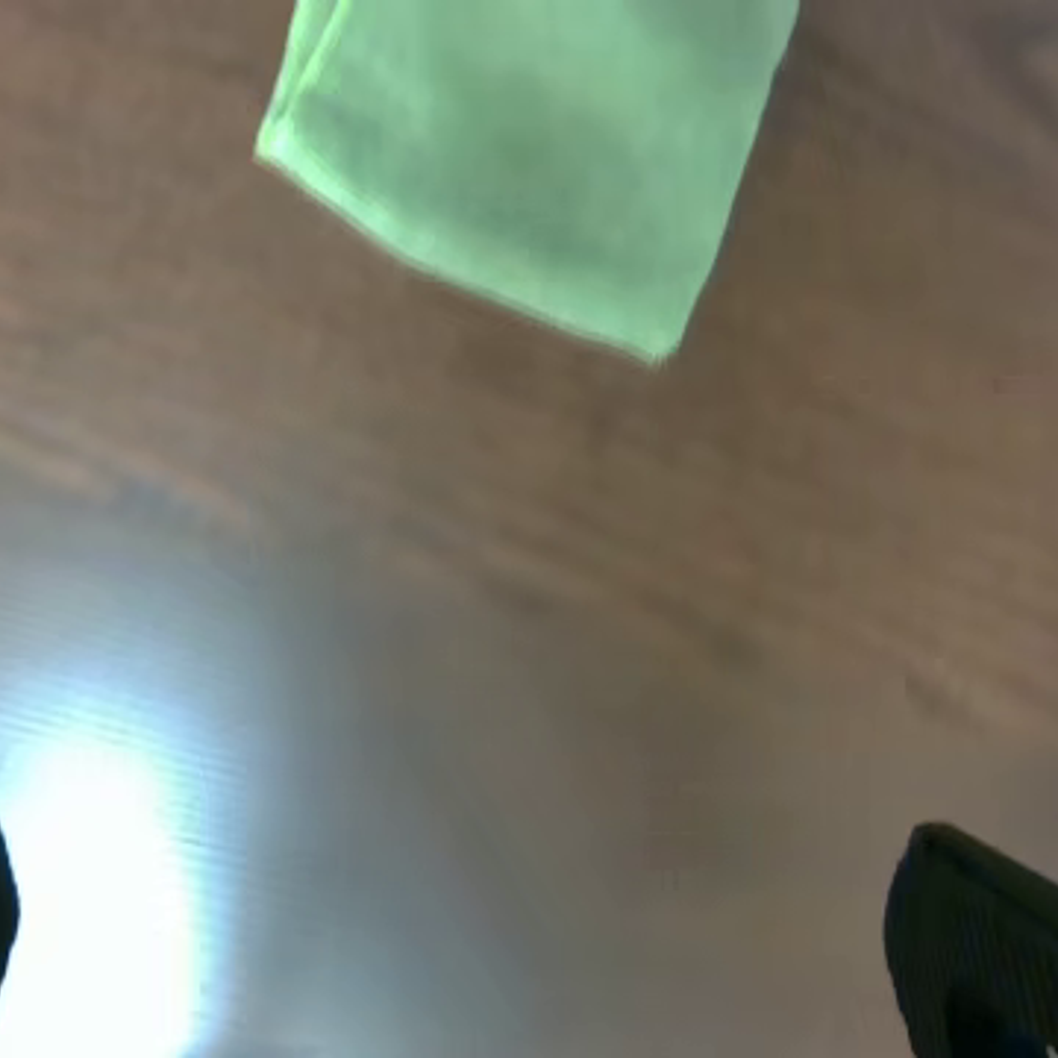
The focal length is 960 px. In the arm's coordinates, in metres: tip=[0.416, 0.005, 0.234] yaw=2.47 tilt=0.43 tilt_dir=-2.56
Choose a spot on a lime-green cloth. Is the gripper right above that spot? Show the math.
Lime-green cloth: pixel (524, 130)
Spot straight below the gripper: (341, 588)
Offset right in the picture: about 0.054 m
Offset up in the picture: about 0.146 m
Picture right, in the arm's axes = (cos(yaw), sin(yaw)) = (cos(2.47), sin(2.47)) = (-0.783, 0.622)
Picture up, in the arm's axes = (-sin(yaw), cos(yaw)) = (-0.622, -0.783)
Move = offset right * picture right + offset up * picture up = 0.054 * (-0.783, 0.622) + 0.146 * (-0.622, -0.783) = (-0.133, -0.081) m
Target = tip + move = (0.416, 0.005) + (-0.133, -0.081) = (0.283, -0.076) m
Length of the move = sqrt((-0.133)^2 + (-0.081)^2) = 0.156 m
Lined up (within 0.02 m)? 0.156 >= 0.02, so no
